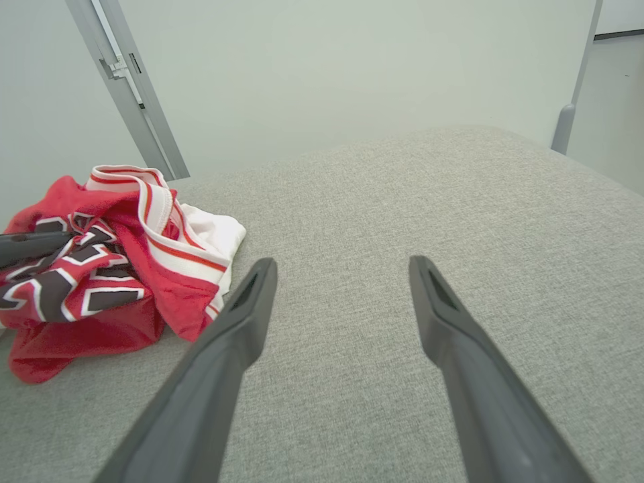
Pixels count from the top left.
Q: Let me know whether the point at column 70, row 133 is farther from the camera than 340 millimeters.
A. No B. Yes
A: B
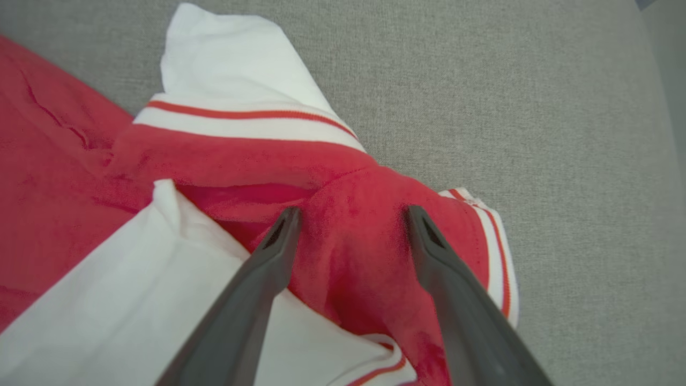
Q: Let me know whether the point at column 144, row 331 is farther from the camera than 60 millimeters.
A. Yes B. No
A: A
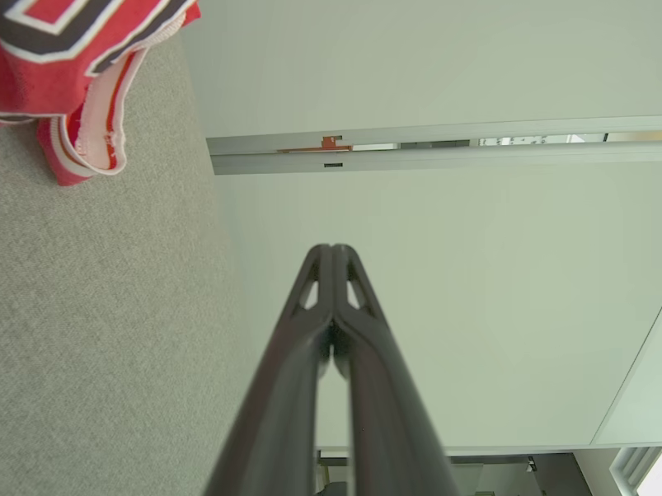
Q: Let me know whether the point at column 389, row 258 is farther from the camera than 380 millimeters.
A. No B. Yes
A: B
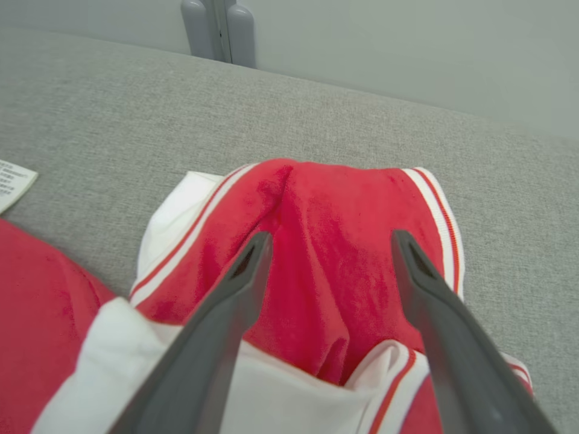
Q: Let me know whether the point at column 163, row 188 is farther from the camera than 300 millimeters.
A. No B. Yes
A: A
